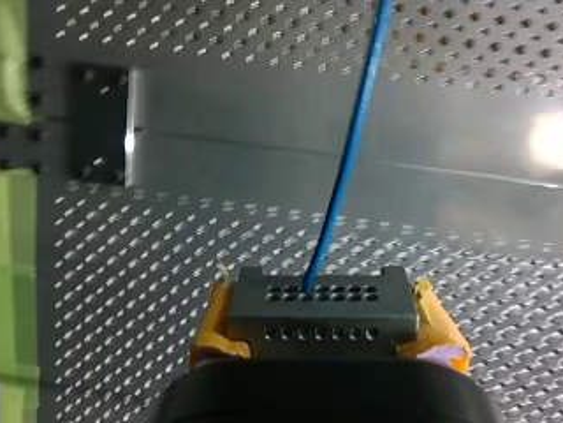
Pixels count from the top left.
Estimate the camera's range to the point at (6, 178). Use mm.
Close to 491mm.
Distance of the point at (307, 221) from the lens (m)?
The point at (307, 221) sits about 0.465m away.
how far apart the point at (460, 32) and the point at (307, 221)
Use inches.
Somewhere around 7.7in.
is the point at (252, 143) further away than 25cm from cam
yes
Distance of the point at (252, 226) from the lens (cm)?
Around 47.3cm.
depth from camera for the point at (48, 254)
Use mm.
Somewhere near 504mm.
